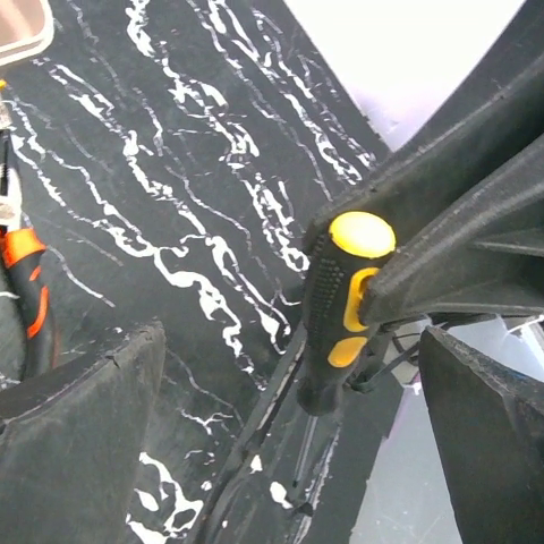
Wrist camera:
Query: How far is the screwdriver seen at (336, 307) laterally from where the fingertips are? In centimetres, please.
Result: right: 1.3 cm
